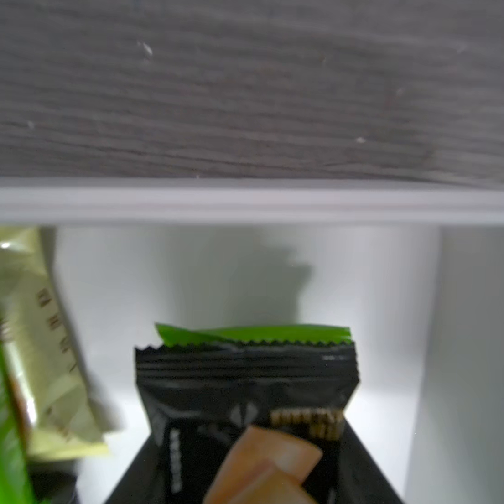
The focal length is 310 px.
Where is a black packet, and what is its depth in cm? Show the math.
Location: (245, 406)
Edge pixels: (153, 439), (340, 439)
Span in pixels = 340 - 153 = 187 px
True span ~ 4.0 cm
Distance = focal length * true span / span in pixels = 310 * 4.0 / 187 = 6.6 cm
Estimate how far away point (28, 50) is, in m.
0.084
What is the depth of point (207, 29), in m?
0.085
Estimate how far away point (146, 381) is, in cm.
6.5
